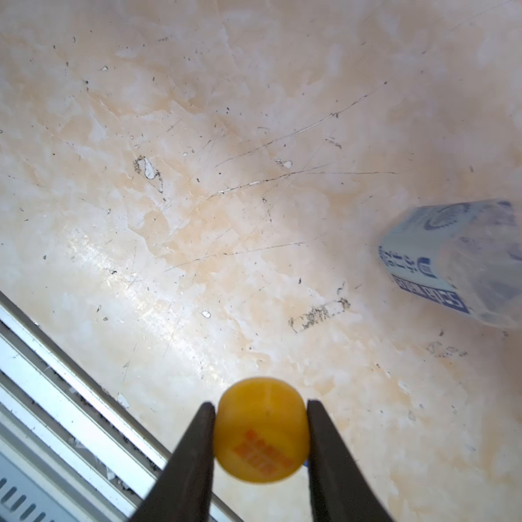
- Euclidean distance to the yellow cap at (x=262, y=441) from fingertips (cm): 1.4
